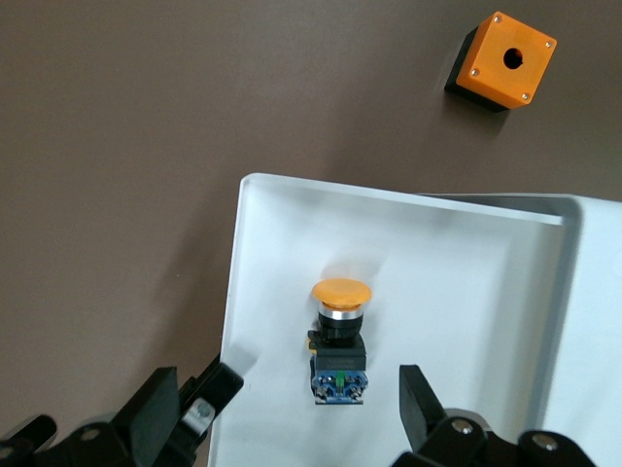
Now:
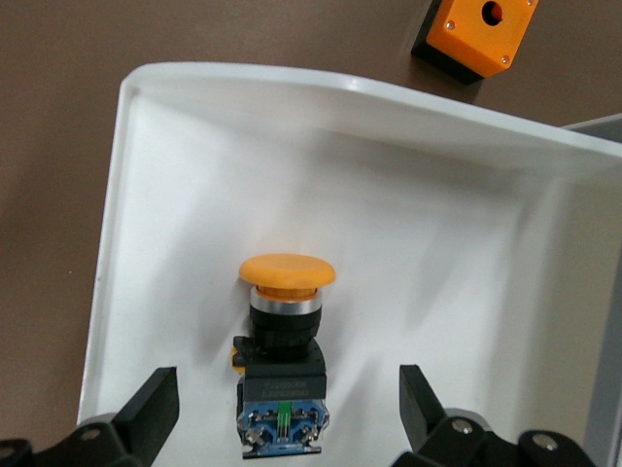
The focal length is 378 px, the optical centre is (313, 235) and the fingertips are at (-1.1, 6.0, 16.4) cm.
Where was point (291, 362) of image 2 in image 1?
[344, 348]
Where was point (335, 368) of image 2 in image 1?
[373, 351]
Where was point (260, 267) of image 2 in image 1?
[325, 290]
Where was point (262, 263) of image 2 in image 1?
[326, 287]
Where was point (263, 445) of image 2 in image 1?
[327, 397]
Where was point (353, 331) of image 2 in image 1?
[386, 328]
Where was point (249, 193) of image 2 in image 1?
[317, 240]
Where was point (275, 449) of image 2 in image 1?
[334, 400]
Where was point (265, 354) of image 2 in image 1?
[328, 342]
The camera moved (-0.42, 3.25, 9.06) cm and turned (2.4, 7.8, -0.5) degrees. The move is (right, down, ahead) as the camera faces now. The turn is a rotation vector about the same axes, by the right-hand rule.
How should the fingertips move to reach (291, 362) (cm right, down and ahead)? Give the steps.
Same point in image 1: (344, 348)
Lens distortion: small
With the camera's turn undone = (344, 348) rotated by (-2.4, -7.8, 0.5) degrees = (291, 365)
Shift in y = 365 − 362 = 3 px, too small to triangulate
Depth ≈ 14.6 cm
Right of the camera = (x − centre x) × depth / focal length = (291 − 313) × 14.6 / 378 = -0.8 cm
Down from the camera = (y − centre y) × depth / focal length = (362 − 235) × 14.6 / 378 = 4.9 cm
Offset = (right, down, depth) − fingertips = (-0.8, 4.9, 14.6) − (-1.1, 6.0, 16.4) = (0.3, -1.1, -1.8) cm
Between the fingers? maybe
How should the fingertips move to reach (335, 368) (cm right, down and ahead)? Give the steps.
Same point in image 1: (373, 351)
Lens distortion: small, but the parallax is too slight for a reliable depth
Depth ≈ 18.5 cm
Right of the camera = (x − centre x) × depth / focal length = (335 − 313) × 18.5 / 378 = 1.1 cm
Down from the camera = (y − centre y) × depth / focal length = (368 − 235) × 18.5 / 378 = 6.5 cm
Offset = (right, down, depth) − fingertips = (1.1, 6.5, 18.5) − (-1.1, 6.0, 16.4) = (2.2, 0.5, 2.1) cm
Between the fingers? no
